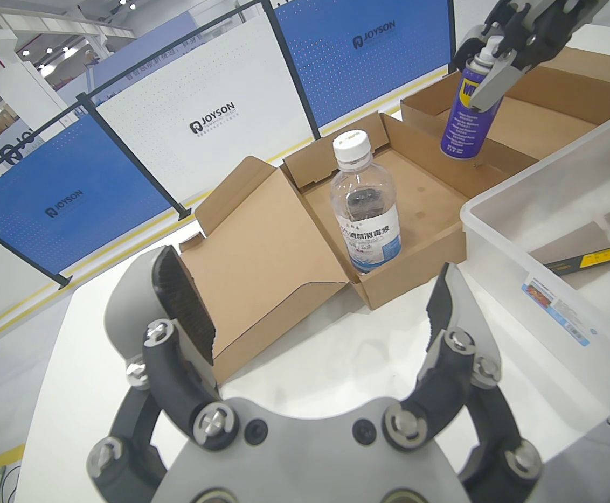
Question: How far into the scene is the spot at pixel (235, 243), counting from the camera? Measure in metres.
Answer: 0.44 metres

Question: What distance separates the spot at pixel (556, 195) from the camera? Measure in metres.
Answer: 0.27 metres

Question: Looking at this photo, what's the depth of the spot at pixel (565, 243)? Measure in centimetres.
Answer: 27 centimetres

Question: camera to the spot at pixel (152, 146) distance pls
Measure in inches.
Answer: 84 inches

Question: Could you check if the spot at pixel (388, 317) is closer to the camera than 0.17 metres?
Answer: no

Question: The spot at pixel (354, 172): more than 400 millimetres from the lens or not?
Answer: no

